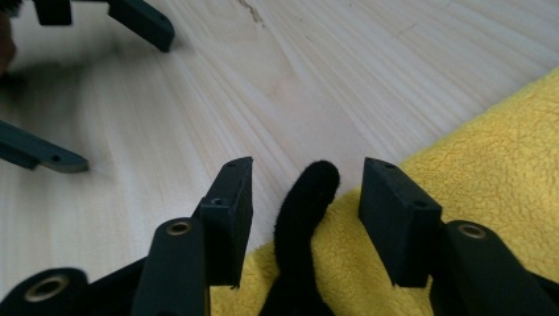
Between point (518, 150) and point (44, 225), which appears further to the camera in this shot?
point (44, 225)

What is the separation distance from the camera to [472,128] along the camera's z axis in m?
0.112

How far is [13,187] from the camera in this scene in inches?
6.36

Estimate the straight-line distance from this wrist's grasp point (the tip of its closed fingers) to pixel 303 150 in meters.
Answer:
0.030

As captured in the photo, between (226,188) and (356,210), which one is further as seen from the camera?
(356,210)

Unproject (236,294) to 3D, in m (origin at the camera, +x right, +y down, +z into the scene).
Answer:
(-0.015, 0.047, 0.098)

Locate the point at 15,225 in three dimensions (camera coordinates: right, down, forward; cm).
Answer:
(-13.7, 3.6, 14.8)

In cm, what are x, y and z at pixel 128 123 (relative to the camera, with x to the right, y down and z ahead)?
(-9.0, -2.1, 17.1)

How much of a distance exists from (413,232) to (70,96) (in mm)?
223

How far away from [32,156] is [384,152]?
16.2 cm

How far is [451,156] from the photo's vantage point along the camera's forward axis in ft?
0.359

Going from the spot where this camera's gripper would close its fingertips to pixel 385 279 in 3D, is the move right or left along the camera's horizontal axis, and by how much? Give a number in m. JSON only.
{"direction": "right", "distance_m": 0.028}

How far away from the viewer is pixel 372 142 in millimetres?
136

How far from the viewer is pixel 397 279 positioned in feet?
0.231

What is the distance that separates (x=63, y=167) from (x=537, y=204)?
0.201 meters

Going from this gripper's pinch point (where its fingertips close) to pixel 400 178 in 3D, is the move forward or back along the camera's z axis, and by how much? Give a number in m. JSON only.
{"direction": "back", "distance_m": 0.035}

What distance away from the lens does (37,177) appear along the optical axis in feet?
0.533

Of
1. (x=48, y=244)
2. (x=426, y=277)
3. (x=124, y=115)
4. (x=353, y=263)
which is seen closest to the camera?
(x=426, y=277)

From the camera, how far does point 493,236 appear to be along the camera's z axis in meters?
0.062

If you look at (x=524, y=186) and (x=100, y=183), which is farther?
(x=100, y=183)

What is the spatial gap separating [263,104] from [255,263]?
0.297ft

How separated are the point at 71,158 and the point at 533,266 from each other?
19.3cm

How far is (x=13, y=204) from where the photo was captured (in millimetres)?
156

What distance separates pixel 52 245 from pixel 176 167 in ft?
0.228

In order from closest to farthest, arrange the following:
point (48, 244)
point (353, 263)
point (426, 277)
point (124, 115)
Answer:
1. point (426, 277)
2. point (353, 263)
3. point (48, 244)
4. point (124, 115)

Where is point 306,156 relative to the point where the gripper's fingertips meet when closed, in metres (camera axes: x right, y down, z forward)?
(0.004, -0.007, 0.026)

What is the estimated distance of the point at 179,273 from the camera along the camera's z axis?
0.171 ft
